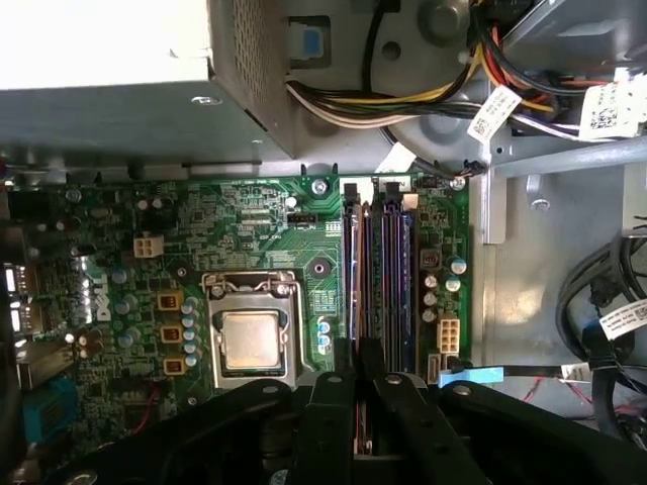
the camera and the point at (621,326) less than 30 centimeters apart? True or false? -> True.
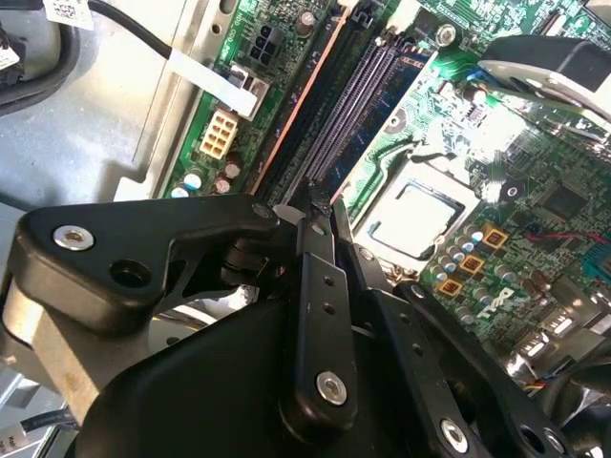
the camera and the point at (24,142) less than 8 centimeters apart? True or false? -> False.
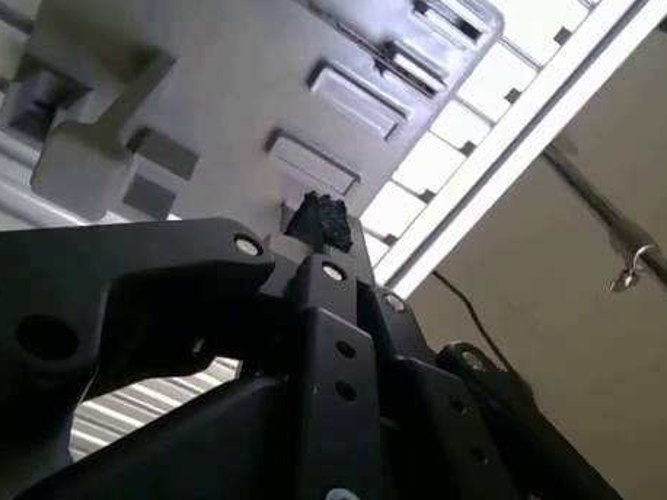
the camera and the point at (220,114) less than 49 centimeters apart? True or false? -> True.
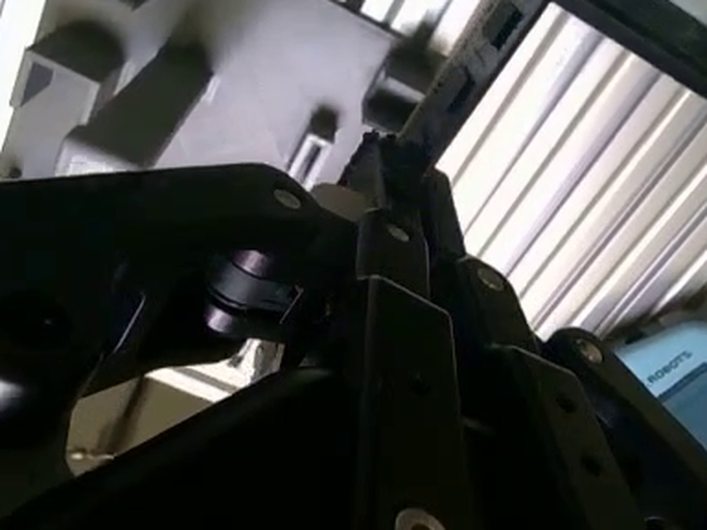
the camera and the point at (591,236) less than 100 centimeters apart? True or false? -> True.
